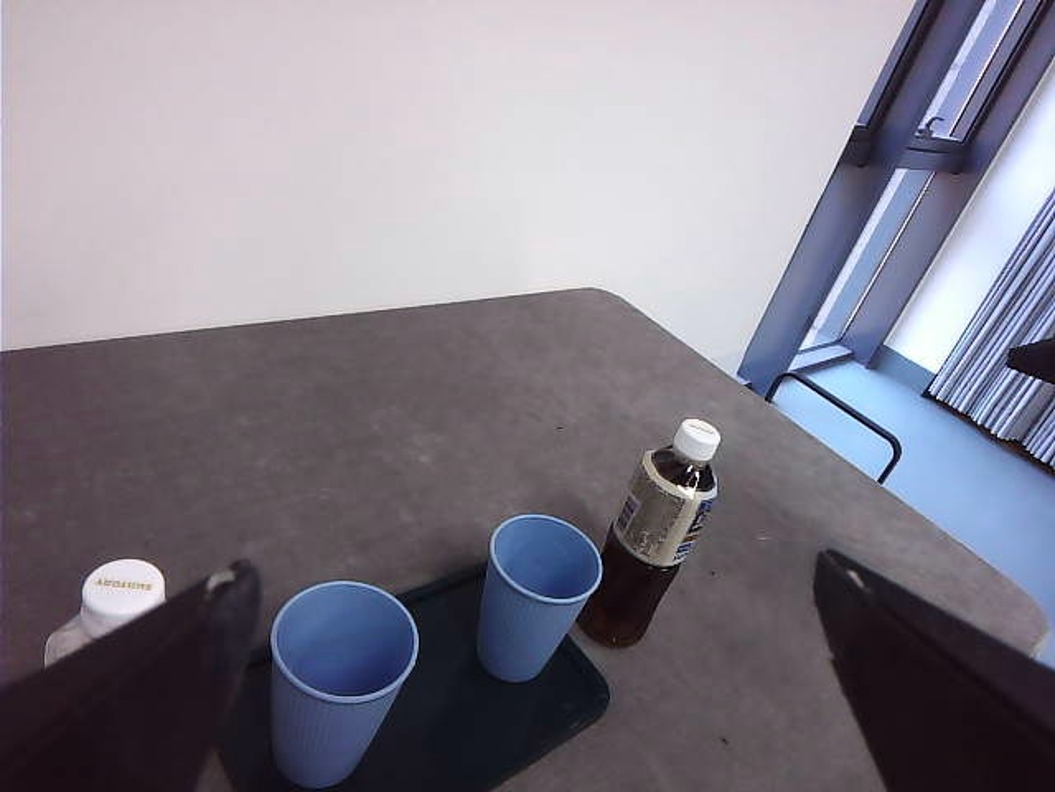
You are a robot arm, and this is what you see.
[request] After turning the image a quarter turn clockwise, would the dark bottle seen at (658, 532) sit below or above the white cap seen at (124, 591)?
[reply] Below.
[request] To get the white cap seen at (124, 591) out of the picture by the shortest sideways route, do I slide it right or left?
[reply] Left.
